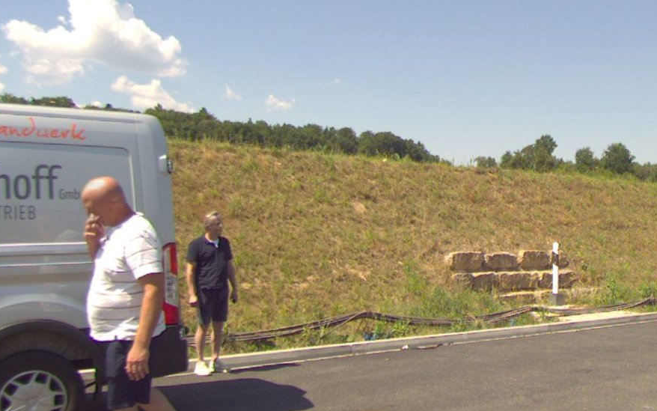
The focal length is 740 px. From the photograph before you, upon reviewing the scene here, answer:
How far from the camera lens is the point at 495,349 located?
9934 millimetres

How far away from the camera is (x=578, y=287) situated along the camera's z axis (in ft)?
52.9

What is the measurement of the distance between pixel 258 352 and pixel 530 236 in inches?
362

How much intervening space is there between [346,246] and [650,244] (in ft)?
31.0

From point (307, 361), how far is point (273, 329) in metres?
2.00

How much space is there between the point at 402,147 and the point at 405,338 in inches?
316

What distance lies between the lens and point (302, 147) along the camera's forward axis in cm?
1682

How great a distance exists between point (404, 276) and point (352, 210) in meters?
2.04

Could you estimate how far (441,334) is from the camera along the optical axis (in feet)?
36.7

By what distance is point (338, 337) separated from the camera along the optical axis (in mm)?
11097

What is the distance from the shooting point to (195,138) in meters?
15.6

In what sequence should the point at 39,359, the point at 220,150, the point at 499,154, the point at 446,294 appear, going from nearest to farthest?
the point at 39,359
the point at 446,294
the point at 220,150
the point at 499,154

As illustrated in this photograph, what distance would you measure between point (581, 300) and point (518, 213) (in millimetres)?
3141

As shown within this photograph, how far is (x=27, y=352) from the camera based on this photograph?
5.82 meters

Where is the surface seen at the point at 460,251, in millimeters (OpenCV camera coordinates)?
(2747, 913, 15146)

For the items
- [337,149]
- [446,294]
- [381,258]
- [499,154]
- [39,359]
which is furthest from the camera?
[499,154]

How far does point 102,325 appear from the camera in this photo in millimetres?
4584

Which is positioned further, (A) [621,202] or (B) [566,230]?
(A) [621,202]

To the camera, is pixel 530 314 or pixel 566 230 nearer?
pixel 530 314

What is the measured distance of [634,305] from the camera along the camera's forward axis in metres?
14.8

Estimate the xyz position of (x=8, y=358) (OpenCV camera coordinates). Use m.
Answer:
(-2.26, 1.06, 5.80)

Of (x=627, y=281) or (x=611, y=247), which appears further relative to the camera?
(x=611, y=247)

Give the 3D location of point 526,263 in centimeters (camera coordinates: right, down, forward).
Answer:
(446, 124, 1625)
